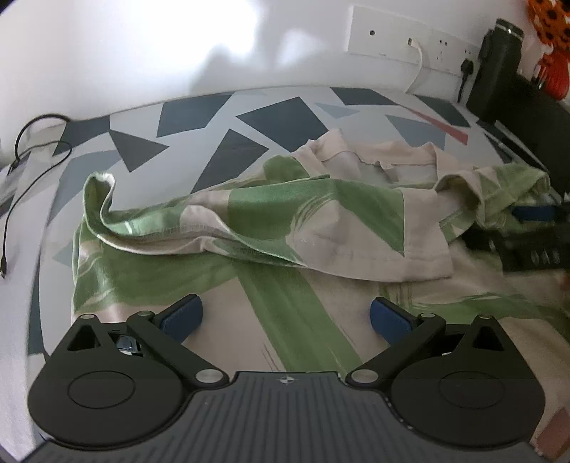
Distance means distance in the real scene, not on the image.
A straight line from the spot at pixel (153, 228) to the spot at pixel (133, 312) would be 5.4 centimetres long.
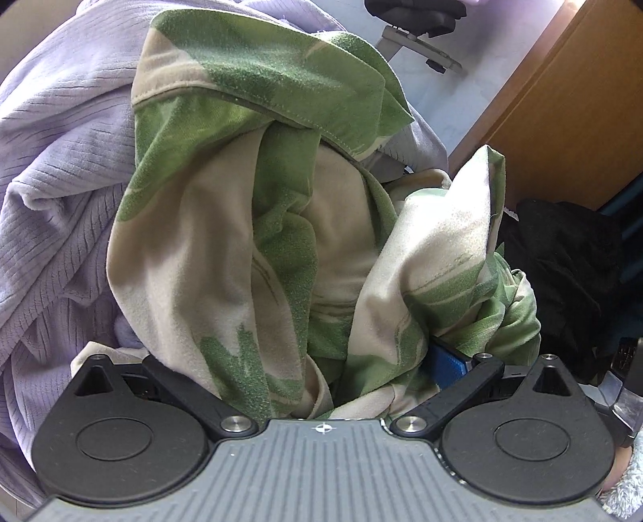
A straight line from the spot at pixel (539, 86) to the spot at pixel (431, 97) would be 45.0 centimetres long.
